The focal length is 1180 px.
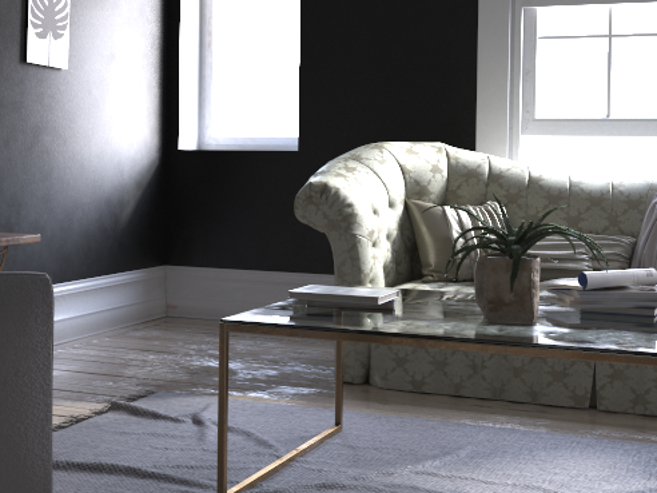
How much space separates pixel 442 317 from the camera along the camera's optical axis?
370 cm

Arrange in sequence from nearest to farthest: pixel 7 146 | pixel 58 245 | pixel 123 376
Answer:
pixel 123 376
pixel 7 146
pixel 58 245

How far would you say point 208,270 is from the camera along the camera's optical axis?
298 inches

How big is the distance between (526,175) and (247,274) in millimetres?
2044

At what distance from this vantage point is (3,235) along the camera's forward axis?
4.74m

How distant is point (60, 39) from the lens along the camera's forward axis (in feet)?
20.8

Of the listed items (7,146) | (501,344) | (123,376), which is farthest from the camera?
(7,146)

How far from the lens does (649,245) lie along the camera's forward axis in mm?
5740

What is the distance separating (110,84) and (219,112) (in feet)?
3.61

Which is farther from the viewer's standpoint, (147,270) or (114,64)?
(147,270)

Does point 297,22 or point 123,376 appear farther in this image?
point 297,22

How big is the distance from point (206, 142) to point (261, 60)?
0.66 metres

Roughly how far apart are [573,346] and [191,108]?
494 centimetres

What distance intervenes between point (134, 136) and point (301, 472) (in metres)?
3.70

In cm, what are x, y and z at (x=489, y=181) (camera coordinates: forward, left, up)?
(623, -83, 34)

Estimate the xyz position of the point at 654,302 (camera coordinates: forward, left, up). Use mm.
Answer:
(3819, -1014, -172)

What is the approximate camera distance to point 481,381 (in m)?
5.30

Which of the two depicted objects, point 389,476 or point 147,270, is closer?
point 389,476

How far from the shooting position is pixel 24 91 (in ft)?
19.9

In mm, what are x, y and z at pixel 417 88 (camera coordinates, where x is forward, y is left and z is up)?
(7044, -522, 934)

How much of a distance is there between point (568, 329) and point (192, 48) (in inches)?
188

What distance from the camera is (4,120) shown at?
592 centimetres

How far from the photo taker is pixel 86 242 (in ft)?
22.1
